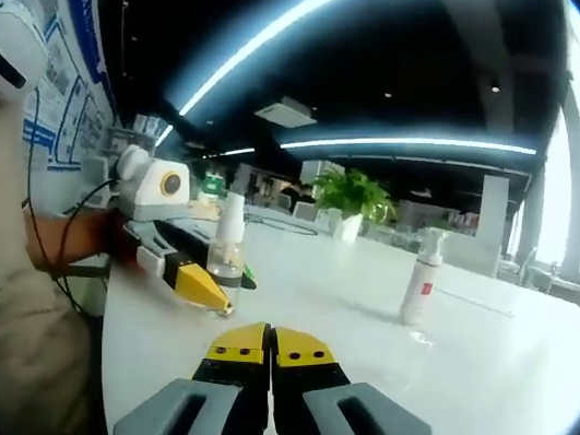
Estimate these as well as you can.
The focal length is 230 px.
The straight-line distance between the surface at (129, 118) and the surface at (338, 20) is 5.05 meters.
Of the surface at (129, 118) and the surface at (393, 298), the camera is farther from the surface at (129, 118).
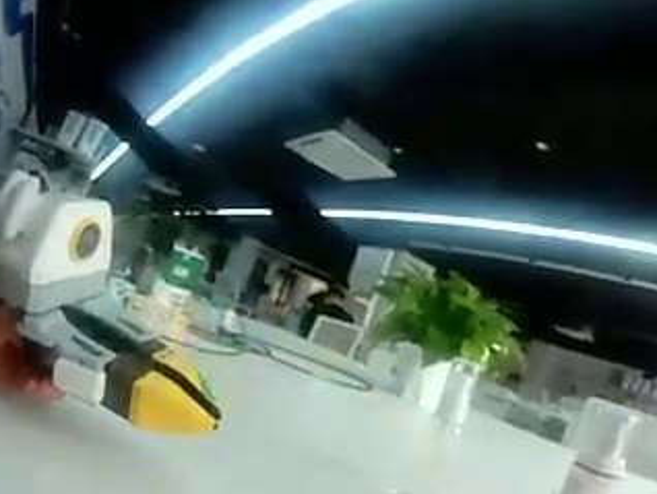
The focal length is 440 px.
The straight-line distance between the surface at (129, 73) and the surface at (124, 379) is 4.89 meters.
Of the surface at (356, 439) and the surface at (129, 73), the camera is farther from the surface at (129, 73).
